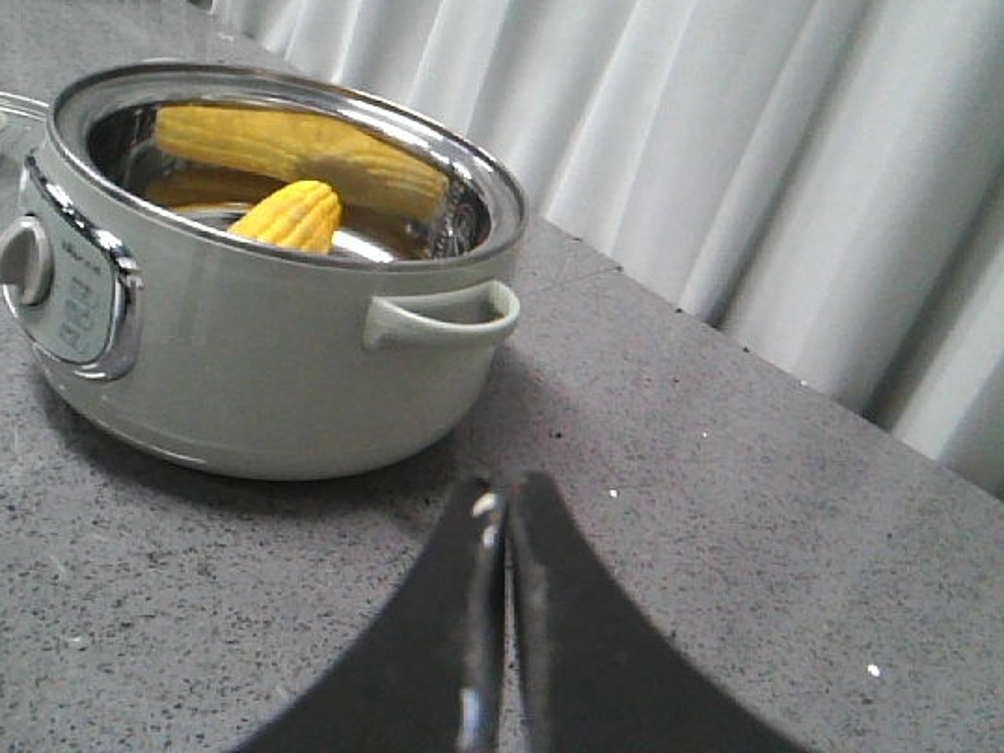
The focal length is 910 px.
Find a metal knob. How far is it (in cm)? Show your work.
Position in the image: (23, 254)
Edges: (11, 224), (37, 302)
Size in pixels = sqrt((37 - 11)**2 + (302 - 224)**2) = 82 px
Physical size ~ 3.6 cm
Depth = focal length * physical size / size in pixels = 910 * 3.6 / 82 = 40.0 cm
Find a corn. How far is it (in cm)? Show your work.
Position in the image: (287, 146)
Edges: (160, 109), (445, 191)
Size in pixels = sqrt((445 - 160)**2 + (191 - 109)**2) = 297 px
Physical size ~ 16.1 cm
Depth = focal length * physical size / size in pixels = 910 * 16.1 / 297 = 49.3 cm
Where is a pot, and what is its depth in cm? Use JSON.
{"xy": [237, 356], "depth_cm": 37.7}
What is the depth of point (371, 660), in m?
0.071
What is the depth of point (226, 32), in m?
1.041
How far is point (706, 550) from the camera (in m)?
0.497
